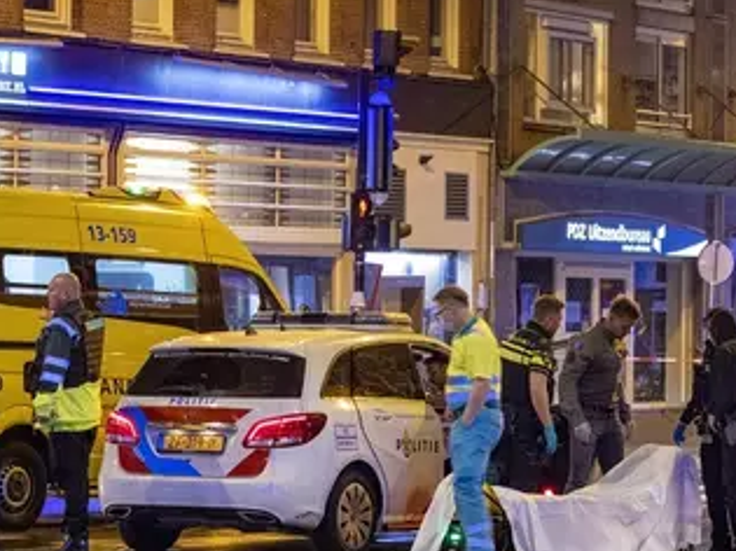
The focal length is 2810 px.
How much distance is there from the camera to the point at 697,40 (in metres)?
46.1

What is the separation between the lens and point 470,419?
16.7 metres

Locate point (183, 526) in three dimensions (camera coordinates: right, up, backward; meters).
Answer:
(-1.24, -1.69, -18.97)

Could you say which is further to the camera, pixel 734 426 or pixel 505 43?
pixel 505 43

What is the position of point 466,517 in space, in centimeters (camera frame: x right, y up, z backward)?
(59, -146, -1696)

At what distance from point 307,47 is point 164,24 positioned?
3.07 m

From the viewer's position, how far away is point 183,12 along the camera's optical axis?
37.0 meters

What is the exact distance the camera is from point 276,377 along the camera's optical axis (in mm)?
18685

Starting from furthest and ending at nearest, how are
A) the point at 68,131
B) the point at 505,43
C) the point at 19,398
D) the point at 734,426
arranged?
the point at 505,43 → the point at 68,131 → the point at 19,398 → the point at 734,426

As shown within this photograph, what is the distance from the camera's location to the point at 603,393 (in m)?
19.9

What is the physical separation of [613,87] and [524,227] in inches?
128

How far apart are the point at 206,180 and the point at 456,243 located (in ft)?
16.8

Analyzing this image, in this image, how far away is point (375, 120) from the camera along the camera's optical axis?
1492 inches

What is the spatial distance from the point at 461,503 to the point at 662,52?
2947 centimetres

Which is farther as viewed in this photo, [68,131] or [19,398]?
[68,131]

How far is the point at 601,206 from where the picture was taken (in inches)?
1740

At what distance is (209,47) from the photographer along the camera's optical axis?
122 ft

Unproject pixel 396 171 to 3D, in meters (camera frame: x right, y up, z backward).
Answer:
(0.40, 1.48, -39.92)

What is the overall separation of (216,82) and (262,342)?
18695 millimetres

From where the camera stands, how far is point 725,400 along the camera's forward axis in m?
18.6

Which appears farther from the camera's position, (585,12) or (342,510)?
(585,12)

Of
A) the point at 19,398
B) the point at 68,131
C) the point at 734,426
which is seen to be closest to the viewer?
the point at 734,426

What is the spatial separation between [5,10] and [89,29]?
1.50 metres
